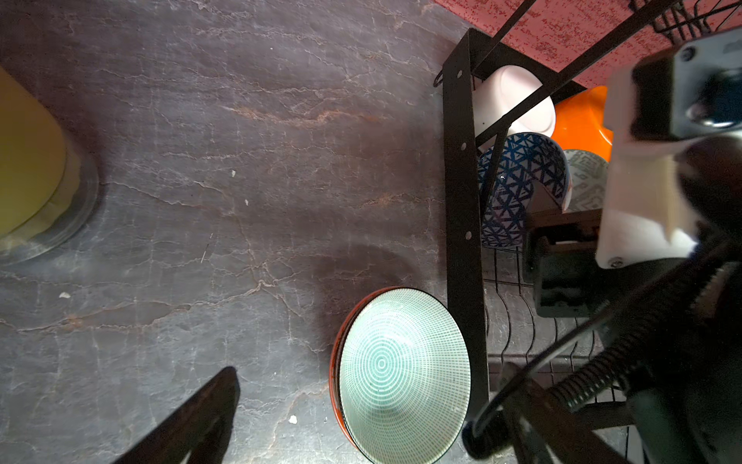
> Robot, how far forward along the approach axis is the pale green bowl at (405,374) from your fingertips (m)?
Roughly 0.092 meters
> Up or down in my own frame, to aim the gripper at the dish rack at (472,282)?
Down
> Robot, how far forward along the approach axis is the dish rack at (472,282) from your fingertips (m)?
Roughly 0.130 meters
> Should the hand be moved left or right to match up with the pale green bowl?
Right
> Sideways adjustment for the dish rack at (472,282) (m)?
0.098 meters to the right
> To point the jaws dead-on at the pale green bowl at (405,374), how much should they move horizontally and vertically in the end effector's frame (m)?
0.035 meters to the right and 0.123 meters down
